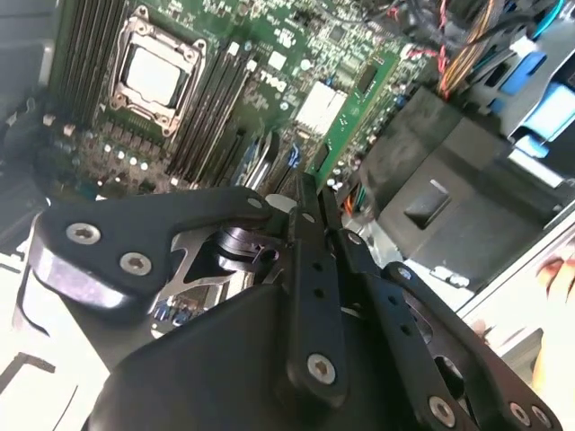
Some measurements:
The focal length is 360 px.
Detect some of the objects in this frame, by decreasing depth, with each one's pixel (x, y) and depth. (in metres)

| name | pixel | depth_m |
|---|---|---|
| multicolored wire bundle | [352, 204] | 0.365 |
| green motherboard | [155, 95] | 0.342 |
| multicolored wire bundle | [462, 65] | 0.256 |

